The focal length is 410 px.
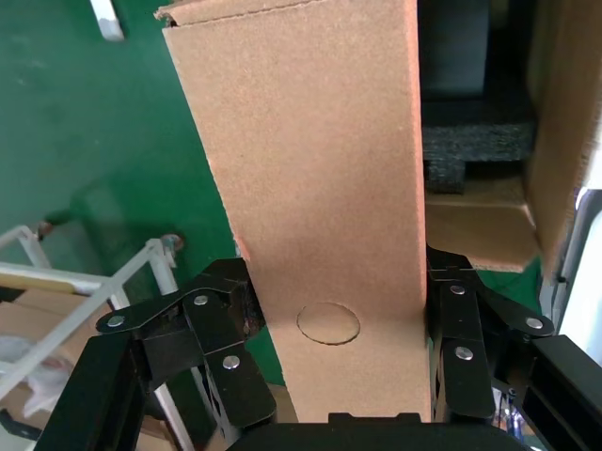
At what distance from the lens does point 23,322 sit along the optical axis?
3.890 ft

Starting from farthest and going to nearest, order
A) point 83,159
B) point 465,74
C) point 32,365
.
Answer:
point 83,159, point 32,365, point 465,74

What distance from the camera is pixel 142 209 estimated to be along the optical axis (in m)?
1.510

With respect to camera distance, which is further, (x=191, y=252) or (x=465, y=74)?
(x=191, y=252)

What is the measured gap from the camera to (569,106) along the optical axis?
1.022ft

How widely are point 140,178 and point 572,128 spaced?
4.462 ft

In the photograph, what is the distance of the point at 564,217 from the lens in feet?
0.983

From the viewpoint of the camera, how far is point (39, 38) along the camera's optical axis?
4.053ft

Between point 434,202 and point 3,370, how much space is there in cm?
110.4

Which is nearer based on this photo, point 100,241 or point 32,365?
point 32,365

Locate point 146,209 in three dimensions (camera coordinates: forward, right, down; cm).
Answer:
(150.8, -55.8, -5.6)

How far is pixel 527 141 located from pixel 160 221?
133.7 cm

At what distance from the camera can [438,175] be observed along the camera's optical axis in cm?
47.0

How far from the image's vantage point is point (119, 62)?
1.198 meters

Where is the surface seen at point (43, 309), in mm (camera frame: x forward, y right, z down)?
(1224, -754, 248)

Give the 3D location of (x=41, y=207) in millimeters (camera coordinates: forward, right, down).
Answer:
(1677, -1036, -73)

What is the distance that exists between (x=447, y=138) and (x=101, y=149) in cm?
128.6

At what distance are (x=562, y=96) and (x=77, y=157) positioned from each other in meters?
1.512

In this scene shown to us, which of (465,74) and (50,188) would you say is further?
(50,188)

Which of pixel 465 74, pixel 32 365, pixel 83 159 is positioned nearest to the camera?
pixel 465 74

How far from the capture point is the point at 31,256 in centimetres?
163.5

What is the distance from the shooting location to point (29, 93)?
4.471 feet

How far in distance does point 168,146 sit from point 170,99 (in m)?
0.156
